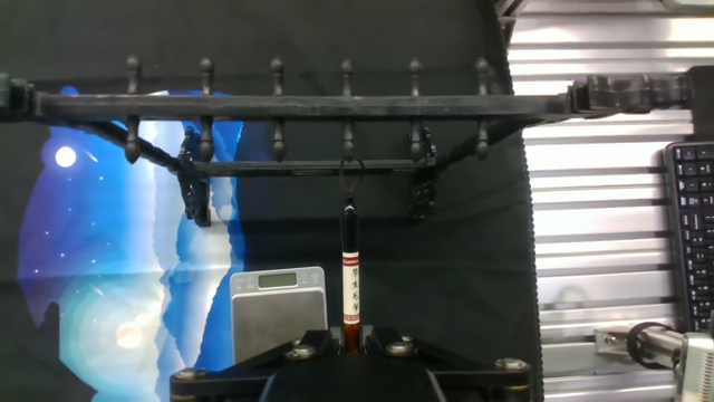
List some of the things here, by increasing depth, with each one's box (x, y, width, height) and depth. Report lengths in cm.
black brush rack: [0, 57, 692, 170], 26.0 cm
silver digital scale: [230, 267, 98, 96], 56.2 cm
black keyboard: [664, 142, 50, 190], 60.7 cm

